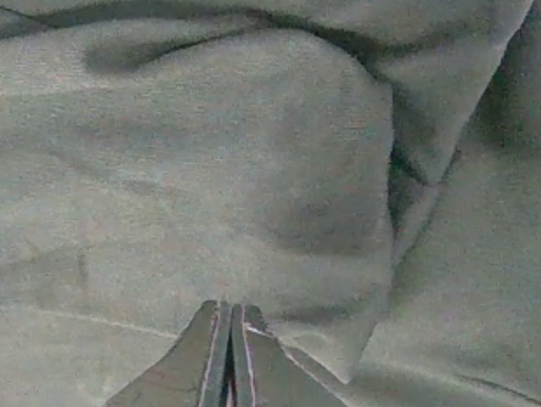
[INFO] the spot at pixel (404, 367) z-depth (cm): 20.7
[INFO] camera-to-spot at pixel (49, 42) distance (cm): 14.2
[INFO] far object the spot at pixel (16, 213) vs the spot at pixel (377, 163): spot at pixel (16, 213)
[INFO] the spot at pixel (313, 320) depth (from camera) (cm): 16.7
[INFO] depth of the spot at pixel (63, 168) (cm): 16.2
